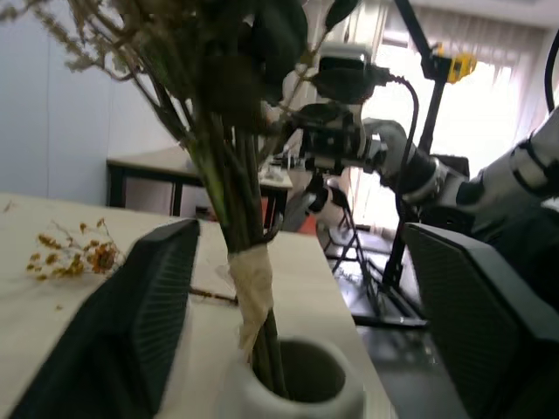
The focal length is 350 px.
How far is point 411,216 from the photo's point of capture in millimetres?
463

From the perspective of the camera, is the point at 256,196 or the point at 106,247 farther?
the point at 106,247

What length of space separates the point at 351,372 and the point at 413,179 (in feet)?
1.16

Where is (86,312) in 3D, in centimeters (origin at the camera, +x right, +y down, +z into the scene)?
(-3.4, 1.9, 6.3)

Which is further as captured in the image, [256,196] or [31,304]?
[31,304]

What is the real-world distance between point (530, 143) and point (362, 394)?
14.80 inches

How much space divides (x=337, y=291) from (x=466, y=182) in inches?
9.18

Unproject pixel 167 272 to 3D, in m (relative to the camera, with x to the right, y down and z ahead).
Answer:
(-0.023, 0.013, 0.075)

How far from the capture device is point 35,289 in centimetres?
40.4

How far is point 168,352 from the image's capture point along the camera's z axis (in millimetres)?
78

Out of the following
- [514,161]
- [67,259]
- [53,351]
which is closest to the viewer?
[53,351]

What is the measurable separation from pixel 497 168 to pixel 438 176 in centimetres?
6.4

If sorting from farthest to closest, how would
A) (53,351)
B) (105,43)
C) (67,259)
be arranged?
(67,259)
(105,43)
(53,351)

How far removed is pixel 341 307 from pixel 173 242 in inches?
16.68

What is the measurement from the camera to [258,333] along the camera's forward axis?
110 millimetres

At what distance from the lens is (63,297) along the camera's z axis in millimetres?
398

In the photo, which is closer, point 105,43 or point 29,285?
point 105,43

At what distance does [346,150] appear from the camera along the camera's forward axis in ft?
1.28

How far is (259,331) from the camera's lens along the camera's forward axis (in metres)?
0.11

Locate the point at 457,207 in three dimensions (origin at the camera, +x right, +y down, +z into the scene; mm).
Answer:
(225, -4, 425)

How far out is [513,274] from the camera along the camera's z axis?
0.223ft

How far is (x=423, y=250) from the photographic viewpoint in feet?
0.31

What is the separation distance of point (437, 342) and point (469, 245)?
26 mm
